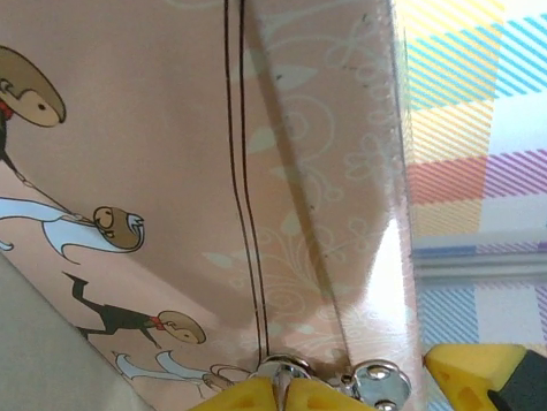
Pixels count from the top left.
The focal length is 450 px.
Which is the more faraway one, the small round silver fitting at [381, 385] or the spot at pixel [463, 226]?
spot at pixel [463, 226]
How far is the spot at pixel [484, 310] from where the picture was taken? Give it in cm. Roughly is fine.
69
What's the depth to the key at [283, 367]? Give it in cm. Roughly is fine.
10
